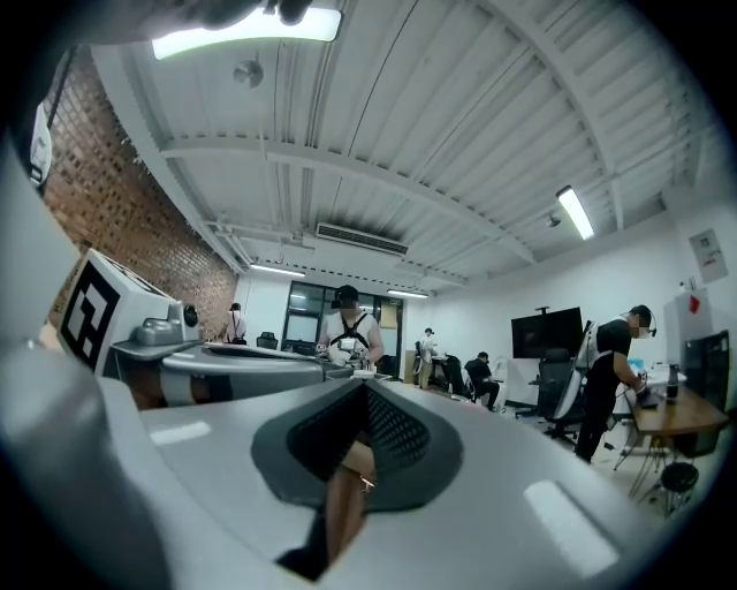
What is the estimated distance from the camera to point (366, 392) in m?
0.097

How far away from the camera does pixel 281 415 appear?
0.193 ft
